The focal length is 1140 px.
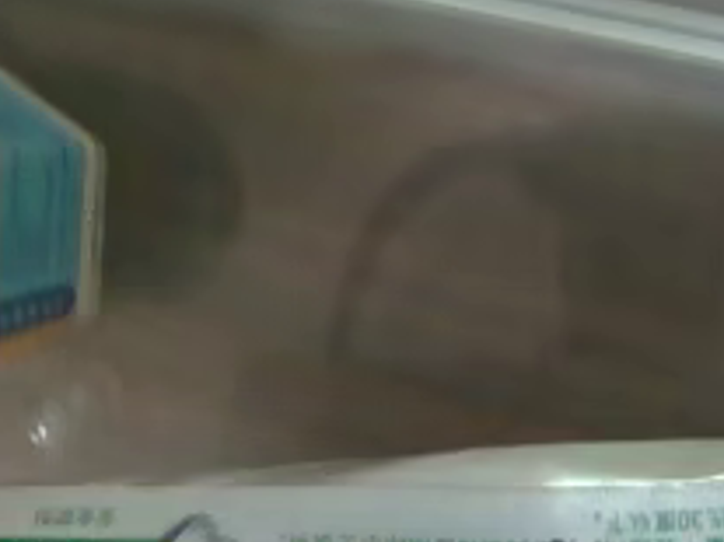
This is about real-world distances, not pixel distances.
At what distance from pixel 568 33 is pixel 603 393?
0.154 feet

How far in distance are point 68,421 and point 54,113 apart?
45mm

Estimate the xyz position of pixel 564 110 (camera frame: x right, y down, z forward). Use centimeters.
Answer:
(2.6, -2.1, 14.4)

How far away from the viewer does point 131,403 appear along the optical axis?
0.535ft

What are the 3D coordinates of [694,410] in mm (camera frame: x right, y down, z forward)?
(43, 18, 146)

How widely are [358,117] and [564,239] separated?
0.032 meters

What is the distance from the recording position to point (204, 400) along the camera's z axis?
16.0 centimetres

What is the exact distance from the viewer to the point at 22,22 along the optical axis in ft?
0.522

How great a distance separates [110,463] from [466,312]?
0.056 m

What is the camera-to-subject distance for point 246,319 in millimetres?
158

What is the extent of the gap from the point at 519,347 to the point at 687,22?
47mm

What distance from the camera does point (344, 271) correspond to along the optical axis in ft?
0.504

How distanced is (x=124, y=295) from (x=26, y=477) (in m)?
0.031

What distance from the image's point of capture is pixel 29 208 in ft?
0.433

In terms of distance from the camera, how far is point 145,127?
0.157 meters

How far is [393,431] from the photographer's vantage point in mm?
155

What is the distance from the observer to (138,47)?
0.156 metres

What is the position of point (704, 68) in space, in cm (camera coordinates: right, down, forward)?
(4.3, -2.6, 13.9)
